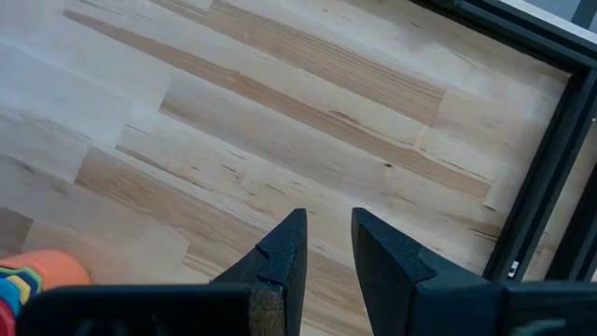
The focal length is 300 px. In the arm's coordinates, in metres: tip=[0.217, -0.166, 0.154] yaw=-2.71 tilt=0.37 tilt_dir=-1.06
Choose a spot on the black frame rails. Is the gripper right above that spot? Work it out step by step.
Black frame rails: pixel (550, 160)
Going straight down, the gripper lands at: (322, 192)
Gap right in the picture ~ 0.202 m
Gap up in the picture ~ 0.030 m
Picture right, in the arm's axes = (cos(yaw), sin(yaw)) = (cos(-2.71), sin(-2.71)) = (-0.908, -0.418)
Picture up, in the arm's axes = (-sin(yaw), cos(yaw)) = (0.418, -0.908)
Move = gap right * picture right + gap up * picture up = 0.202 * (-0.908, -0.418) + 0.030 * (0.418, -0.908) = (-0.171, -0.112) m
Goal = tip + move = (0.217, -0.166) + (-0.171, -0.112) = (0.046, -0.278) m
Distance to move = sqrt((-0.171)**2 + (-0.112)**2) = 0.204 m
Lined up (within 0.02 m)? 0.204 >= 0.02, so no
